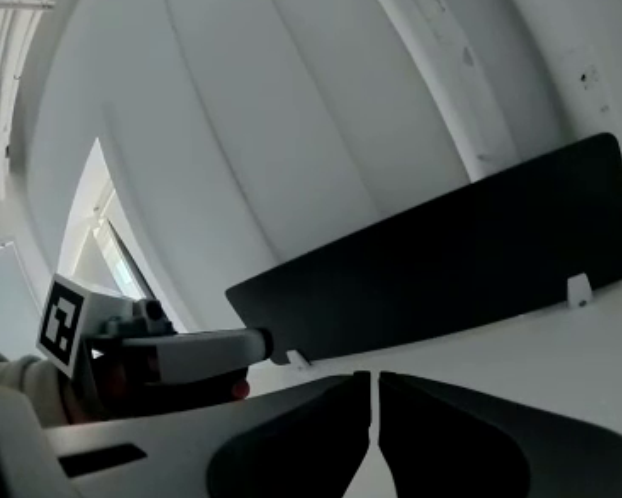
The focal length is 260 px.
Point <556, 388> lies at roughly 0.20 meters from the camera.
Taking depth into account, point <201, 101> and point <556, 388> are 0.91 meters apart.
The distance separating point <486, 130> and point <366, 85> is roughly 0.25 meters.
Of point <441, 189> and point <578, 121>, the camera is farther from point <441, 189>.
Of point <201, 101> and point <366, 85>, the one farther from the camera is point <201, 101>.
